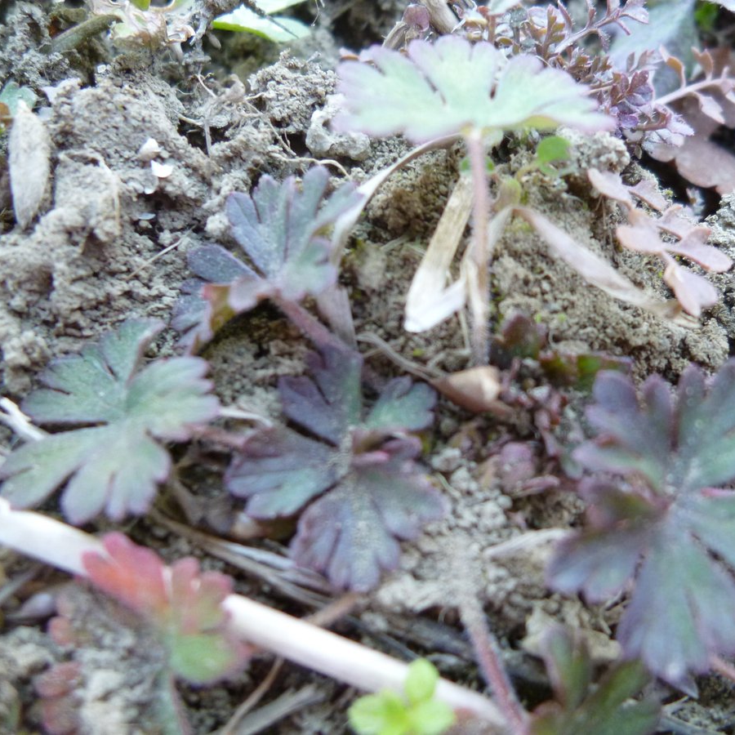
Please work out how wide the withered leaf located at <28, 163> is. Roughly is fine. -> around 5 millimeters
real length of the withered leaf located at <28, 163>? Roughly is fine. -> around 14 millimeters
The small green seedling located at <469, 114> is how far from the camera? Roughly is fine. -> around 104 millimeters
